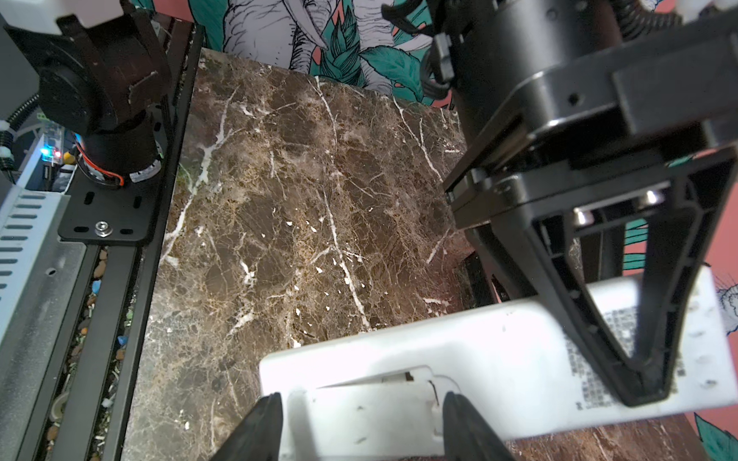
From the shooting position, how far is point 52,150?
0.961 ft

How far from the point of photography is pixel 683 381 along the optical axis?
0.103 meters

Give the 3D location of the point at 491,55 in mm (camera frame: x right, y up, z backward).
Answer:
(42, 56, -103)

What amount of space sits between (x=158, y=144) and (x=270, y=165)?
0.128m

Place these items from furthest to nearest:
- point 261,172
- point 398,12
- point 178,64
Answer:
point 178,64 > point 261,172 > point 398,12

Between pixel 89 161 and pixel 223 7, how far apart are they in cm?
36.2

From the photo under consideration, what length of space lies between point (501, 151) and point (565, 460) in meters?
0.401

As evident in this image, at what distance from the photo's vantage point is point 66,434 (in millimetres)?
194

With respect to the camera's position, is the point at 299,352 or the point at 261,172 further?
the point at 261,172

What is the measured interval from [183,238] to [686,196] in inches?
14.36

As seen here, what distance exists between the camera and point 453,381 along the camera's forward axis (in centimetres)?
10.9

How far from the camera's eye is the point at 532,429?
106 millimetres

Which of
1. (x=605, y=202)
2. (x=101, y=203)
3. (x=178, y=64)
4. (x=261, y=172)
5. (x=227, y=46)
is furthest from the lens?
(x=227, y=46)

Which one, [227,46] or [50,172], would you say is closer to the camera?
[50,172]

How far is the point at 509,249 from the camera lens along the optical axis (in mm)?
105

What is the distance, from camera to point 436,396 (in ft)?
0.356

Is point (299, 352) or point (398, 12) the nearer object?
point (299, 352)

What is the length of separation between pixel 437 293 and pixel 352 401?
0.293 metres

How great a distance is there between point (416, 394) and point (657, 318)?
87mm

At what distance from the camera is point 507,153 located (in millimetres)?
96

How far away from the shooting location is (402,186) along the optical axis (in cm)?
47.5

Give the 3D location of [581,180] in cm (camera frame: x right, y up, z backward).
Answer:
(6.4, 1.4, -8.9)

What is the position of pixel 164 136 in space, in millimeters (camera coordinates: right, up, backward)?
(-251, 107, -348)
